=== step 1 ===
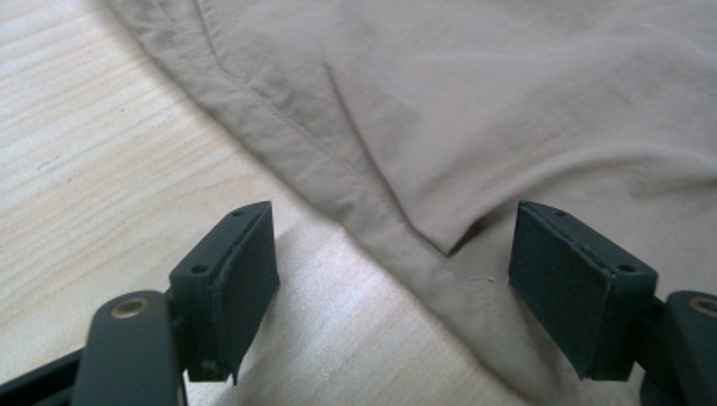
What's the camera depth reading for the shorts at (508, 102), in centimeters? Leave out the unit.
13.2
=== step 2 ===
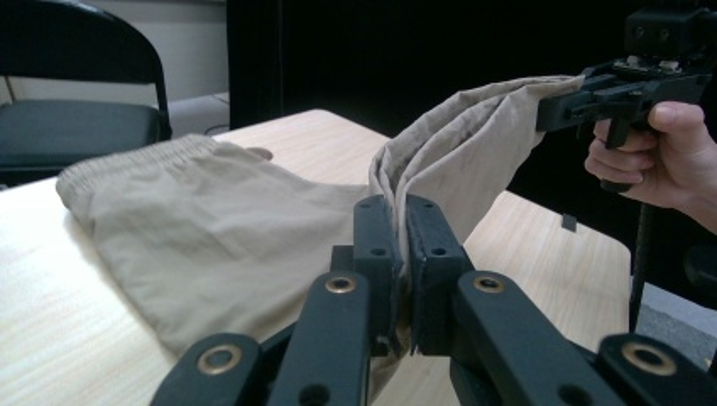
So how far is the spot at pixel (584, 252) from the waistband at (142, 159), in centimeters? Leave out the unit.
57.0
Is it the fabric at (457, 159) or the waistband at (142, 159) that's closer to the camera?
fabric
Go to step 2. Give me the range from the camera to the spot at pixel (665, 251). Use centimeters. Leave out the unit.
121.4
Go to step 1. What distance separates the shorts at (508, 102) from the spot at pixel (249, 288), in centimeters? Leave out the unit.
10.9
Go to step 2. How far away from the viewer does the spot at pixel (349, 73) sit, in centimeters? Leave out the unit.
150.3
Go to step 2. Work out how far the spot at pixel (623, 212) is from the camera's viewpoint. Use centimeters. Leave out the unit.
110.4
